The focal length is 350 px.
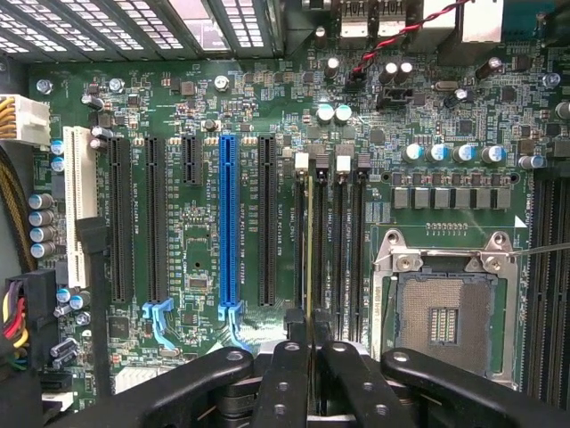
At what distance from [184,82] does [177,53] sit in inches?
0.58

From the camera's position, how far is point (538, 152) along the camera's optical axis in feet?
0.59

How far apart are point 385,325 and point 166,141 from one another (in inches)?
6.17

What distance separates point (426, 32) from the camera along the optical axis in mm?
159

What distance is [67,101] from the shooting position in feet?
0.64

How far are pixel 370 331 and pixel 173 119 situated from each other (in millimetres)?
159

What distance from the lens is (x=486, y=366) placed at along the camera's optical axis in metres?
0.19

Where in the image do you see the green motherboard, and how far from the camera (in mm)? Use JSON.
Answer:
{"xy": [191, 226], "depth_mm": 195}

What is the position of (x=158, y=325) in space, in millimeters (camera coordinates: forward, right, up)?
(188, -67, -57)

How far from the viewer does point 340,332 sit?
0.19 m

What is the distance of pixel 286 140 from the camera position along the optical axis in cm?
18.8

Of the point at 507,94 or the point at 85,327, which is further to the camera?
the point at 85,327

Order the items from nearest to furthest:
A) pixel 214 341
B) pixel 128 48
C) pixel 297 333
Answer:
pixel 297 333 < pixel 128 48 < pixel 214 341

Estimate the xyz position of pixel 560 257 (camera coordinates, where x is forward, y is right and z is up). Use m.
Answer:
(0.181, 0.145, -0.020)

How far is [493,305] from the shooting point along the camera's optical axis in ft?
0.61

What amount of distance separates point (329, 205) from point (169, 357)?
126mm

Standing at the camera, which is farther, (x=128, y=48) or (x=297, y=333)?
(x=128, y=48)

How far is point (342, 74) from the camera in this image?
0.18 m

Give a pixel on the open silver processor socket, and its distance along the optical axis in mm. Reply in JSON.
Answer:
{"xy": [443, 316], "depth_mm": 189}
